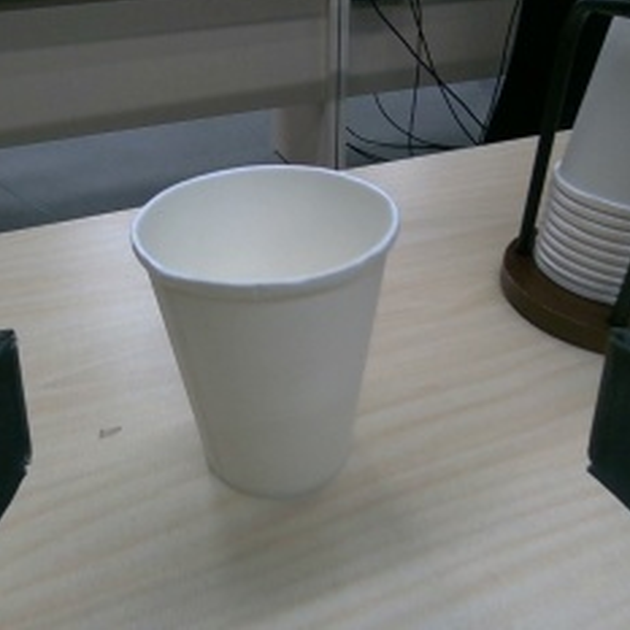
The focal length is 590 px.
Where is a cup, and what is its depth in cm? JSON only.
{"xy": [263, 239], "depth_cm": 20.2}
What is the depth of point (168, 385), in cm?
24.0
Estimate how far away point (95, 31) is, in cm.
136.5
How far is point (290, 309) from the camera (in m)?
0.142
